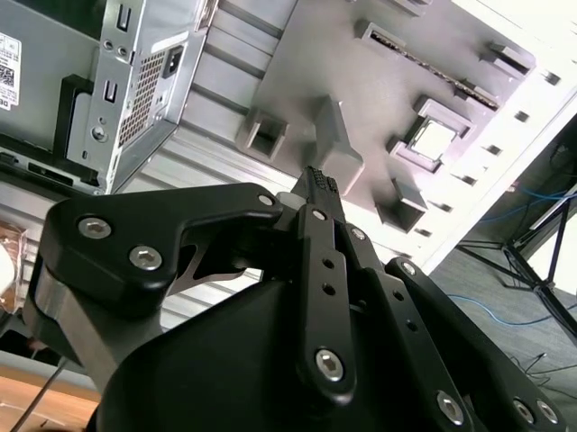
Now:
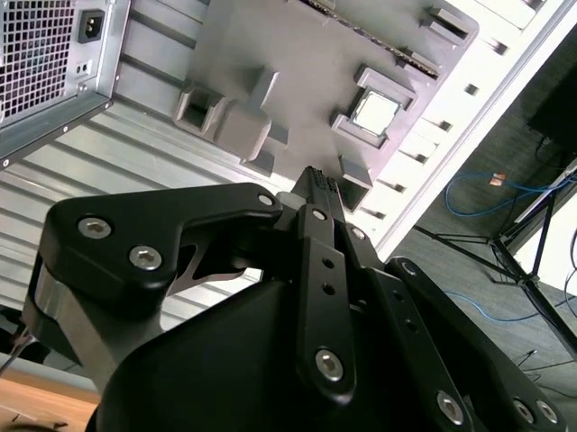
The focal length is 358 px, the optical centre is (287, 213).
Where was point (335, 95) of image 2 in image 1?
[395, 123]
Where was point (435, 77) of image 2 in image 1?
[495, 109]
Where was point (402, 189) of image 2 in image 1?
[449, 209]
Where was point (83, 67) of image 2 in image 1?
[160, 98]
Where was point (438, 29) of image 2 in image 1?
[499, 63]
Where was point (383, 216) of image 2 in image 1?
[429, 234]
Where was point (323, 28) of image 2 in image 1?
[388, 61]
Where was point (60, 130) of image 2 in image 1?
[146, 161]
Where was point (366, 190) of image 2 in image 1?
[422, 213]
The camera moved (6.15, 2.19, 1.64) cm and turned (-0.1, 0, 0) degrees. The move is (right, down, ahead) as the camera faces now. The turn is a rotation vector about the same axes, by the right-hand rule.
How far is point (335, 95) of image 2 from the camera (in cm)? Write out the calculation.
In image 1: (395, 123)
Lens distortion: small
With the camera's turn undone = (395, 123) rotated by (0.1, 0, 0) degrees = (395, 122)
Disparity in x = 395 - 335 = 60 px
Pixels from centre = 395 - 287 = 108 px
Depth = (focal length * move right - pixels from centre * move ahead) / disparity = (358 * 6.15 - 108 * 1.64) / 60 = (2201.7 - 177.12) / 60 = 2024.58 / 60 = 33.7 cm
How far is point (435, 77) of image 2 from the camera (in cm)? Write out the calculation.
In image 1: (495, 109)
Lens distortion: small
With the camera's turn undone = (495, 109) rotated by (0.1, 0, 0) degrees = (495, 108)
Disparity in x = 495 - 435 = 60 px
Pixels from centre = 495 - 287 = 208 px
Depth = (focal length * move right - pixels from centre * move ahead) / disparity = (358 * 6.15 - 208 * 1.64) / 60 = (2201.7 - 341.12) / 60 = 1860.58 / 60 = 31.0 cm
